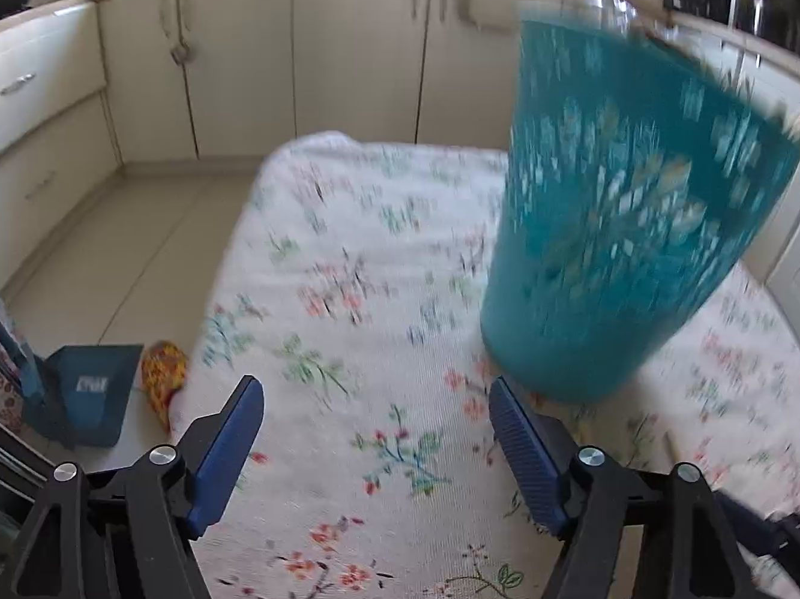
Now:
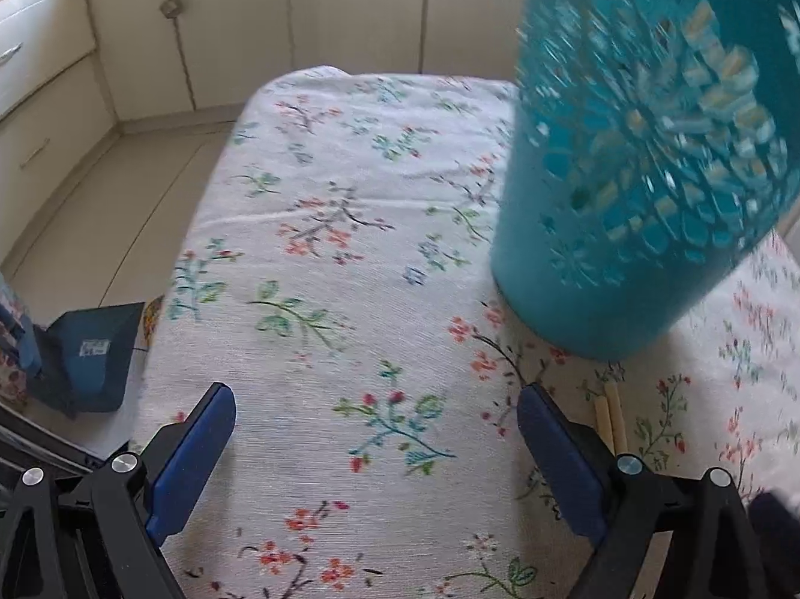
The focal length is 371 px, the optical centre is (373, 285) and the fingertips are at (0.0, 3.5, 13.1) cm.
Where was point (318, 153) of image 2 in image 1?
[331, 222]
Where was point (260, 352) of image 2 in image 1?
[287, 395]
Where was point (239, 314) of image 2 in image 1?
[267, 362]
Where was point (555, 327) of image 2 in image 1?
[534, 375]
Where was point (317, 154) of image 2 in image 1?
[329, 223]
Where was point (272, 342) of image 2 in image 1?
[297, 387]
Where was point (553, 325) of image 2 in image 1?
[532, 374]
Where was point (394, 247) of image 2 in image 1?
[398, 309]
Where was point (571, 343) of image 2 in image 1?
[548, 389]
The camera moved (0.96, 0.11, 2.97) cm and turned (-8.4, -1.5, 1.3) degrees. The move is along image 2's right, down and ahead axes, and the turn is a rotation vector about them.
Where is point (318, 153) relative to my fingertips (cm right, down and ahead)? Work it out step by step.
Match in image 1: (331, 222)
Lens distortion: too large to triangulate
Estimated depth ~ 21.9 cm
Right of the camera ~ -3.4 cm
Down from the camera ~ -8.2 cm
From the fingertips = (right, down, depth) - fingertips = (-3.4, -8.2, 21.9) - (0.0, 3.5, 13.1) = (-3.4, -11.7, 8.8) cm
Between the fingers? no
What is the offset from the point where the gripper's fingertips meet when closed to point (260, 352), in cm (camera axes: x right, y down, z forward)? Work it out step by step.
Match in image 1: (287, 395)
Lens distortion: small
Without the rotation = (287, 395) rotated by (8.4, 1.5, -1.3) degrees = (302, 339)
Parallax in x = 302 - 260 = 42 px
Pixels from centre = 302 - 373 = -71 px
Depth = (focal length * move right - pixels from centre * move ahead) / parallax = (371 * 0.96 - (-71) * 2.97) / 42 = (356.16 - (-210.87)) / 42 = 567.03 / 42 = 13.5 cm
Right of the camera ~ -4.3 cm
Down from the camera ~ 2.6 cm
From the fingertips = (right, down, depth) - fingertips = (-4.3, 2.6, 13.5) - (0.0, 3.5, 13.1) = (-4.3, -0.9, 0.4) cm
Between the fingers? maybe
